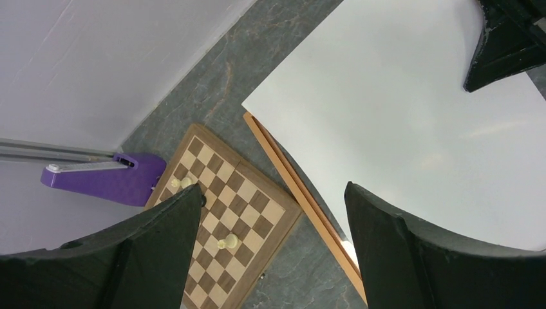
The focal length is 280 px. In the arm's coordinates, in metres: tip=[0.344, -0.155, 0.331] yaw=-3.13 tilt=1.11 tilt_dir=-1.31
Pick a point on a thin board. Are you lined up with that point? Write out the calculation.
Thin board: pixel (251, 209)
Spot straight below the gripper: (366, 198)
Error right in the picture ≈ -0.188 m
Error up in the picture ≈ -0.017 m
Picture right, in the arm's axes = (cos(yaw), sin(yaw)) = (cos(-3.13), sin(-3.13)) = (-1.000, -0.012)
Picture up, in the arm's axes = (-sin(yaw), cos(yaw)) = (0.012, -1.000)
Move = error right · picture right + error up · picture up = -0.188 · (-1.000, -0.012) + (-0.017) · (0.012, -1.000) = (0.188, 0.019) m
Goal = tip + move = (0.344, -0.155) + (0.188, 0.019) = (0.532, -0.136) m
Distance to move = √(0.188² + 0.019²) = 0.189 m
Lined up (within 0.02 m)? 0.189 ≥ 0.02, so no
